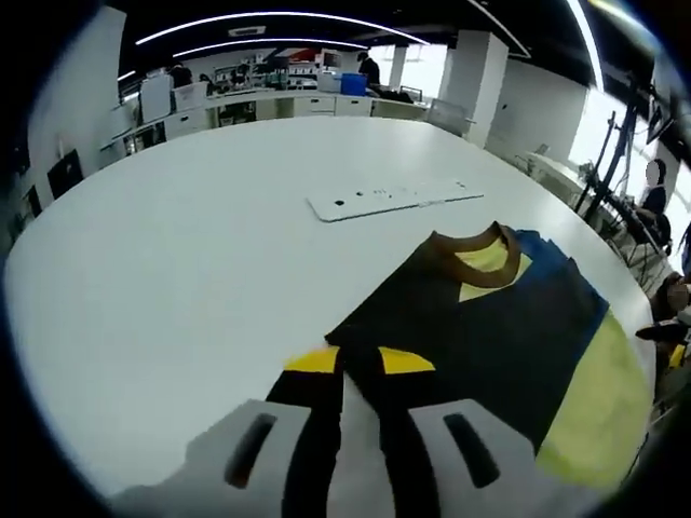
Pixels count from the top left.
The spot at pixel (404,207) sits 263 millimetres from the camera.
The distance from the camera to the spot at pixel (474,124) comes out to 3224 millimetres.
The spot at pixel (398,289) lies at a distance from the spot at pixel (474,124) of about 4388 millimetres.
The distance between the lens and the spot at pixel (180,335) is 114 millimetres.
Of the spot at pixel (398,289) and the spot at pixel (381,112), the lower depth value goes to the spot at pixel (398,289).
